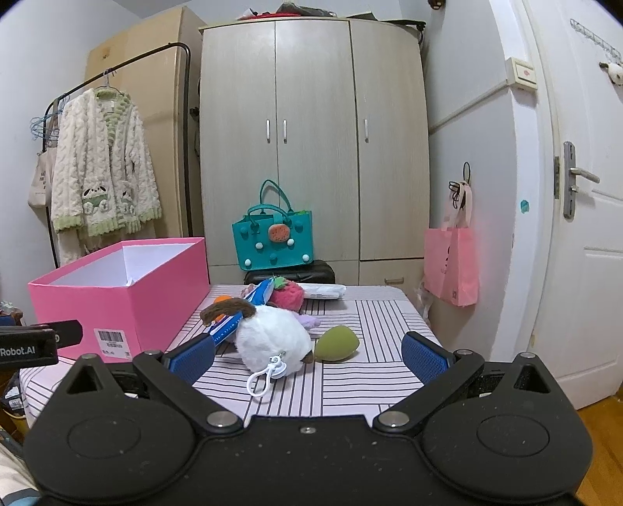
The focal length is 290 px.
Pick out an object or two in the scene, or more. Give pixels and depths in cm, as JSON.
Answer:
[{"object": "white plush keychain toy", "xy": [273, 341], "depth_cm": 27.7}, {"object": "red plush strawberry", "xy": [287, 295], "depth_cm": 38.7}, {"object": "olive makeup sponge", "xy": [337, 345], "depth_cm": 32.8}]

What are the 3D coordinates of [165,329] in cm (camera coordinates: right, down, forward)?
(-19.3, 8.2, 35.7)

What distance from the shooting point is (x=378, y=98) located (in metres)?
1.131

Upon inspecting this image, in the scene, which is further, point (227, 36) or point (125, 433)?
point (227, 36)

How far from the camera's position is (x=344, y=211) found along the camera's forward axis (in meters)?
1.277

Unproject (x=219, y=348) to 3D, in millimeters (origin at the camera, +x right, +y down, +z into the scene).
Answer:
(-115, 105, 362)

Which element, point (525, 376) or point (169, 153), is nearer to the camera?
point (525, 376)

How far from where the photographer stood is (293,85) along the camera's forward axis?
110.4 cm

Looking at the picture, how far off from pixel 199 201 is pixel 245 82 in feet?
2.008

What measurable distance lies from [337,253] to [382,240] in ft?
0.734

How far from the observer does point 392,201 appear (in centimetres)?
126.9

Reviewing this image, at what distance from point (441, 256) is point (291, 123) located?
83.8cm

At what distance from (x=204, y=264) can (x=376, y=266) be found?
972 mm

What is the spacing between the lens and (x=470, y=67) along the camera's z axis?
715 mm

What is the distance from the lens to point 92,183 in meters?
0.883

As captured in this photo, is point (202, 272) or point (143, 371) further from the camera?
point (202, 272)

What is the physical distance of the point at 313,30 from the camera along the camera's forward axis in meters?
1.019

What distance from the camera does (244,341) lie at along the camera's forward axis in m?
0.282
